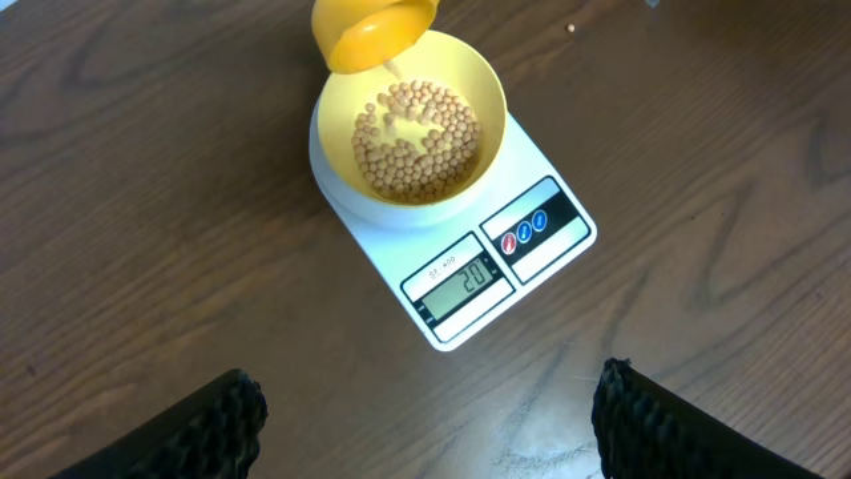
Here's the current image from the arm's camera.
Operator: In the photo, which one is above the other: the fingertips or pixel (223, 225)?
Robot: Pixel (223, 225).
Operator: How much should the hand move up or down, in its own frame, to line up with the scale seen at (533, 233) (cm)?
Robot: Down 6.5 centimetres.
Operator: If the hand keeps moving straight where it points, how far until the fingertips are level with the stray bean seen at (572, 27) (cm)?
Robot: Approximately 34.0 centimetres.
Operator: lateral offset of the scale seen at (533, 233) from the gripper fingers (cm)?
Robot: Right 7.9 centimetres.
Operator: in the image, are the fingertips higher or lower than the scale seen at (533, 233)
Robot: Lower.
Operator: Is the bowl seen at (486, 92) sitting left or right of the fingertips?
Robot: Right.
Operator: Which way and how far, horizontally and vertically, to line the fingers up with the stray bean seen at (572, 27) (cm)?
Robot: Right 12.4 centimetres; up 7.4 centimetres.
